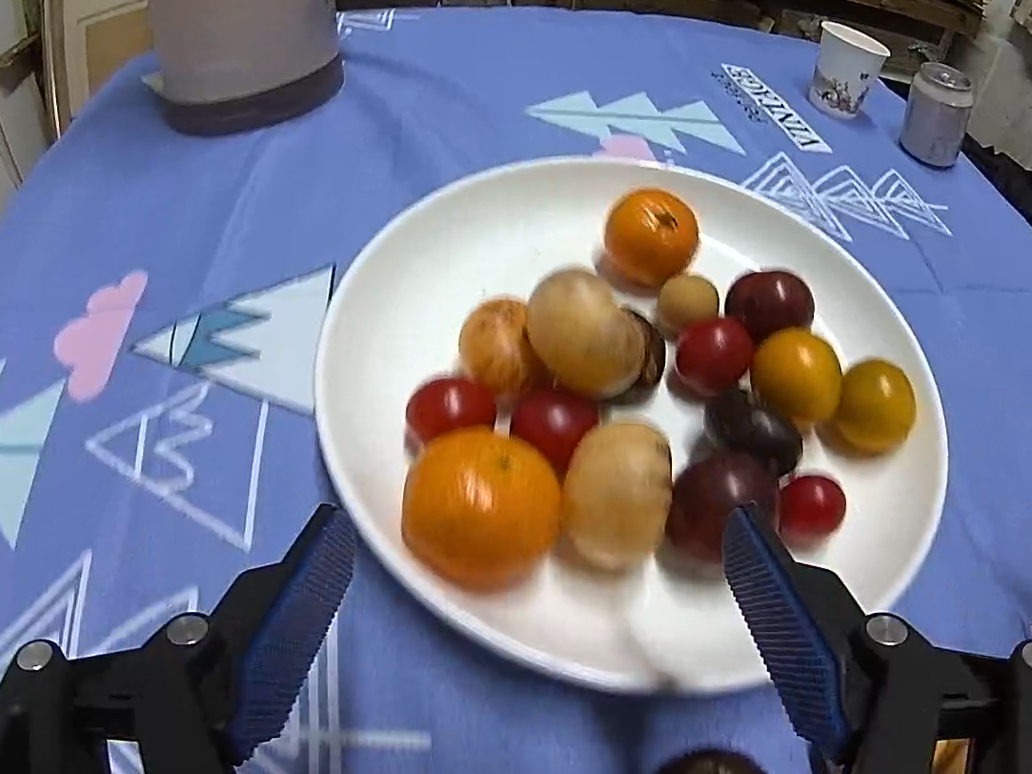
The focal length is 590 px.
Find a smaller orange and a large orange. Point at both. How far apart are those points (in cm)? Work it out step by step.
Smaller orange: pixel (650, 235), depth ≈ 25.8 cm
Large orange: pixel (481, 505), depth ≈ 15.6 cm
Difference in the image plane ≈ 11.6 cm
Depth difference = 25.8 - 15.6 = 10.2 cm
Total distance = √(difference in the image plane² + depth difference²) = √(11.6² + 10.2²) = 15.4 cm
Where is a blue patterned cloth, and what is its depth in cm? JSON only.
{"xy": [443, 91], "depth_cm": 42.7}
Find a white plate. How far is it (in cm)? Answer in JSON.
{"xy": [386, 319], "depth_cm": 23.6}
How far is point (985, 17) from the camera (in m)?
1.135
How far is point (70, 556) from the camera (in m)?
0.167
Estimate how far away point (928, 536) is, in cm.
17.0
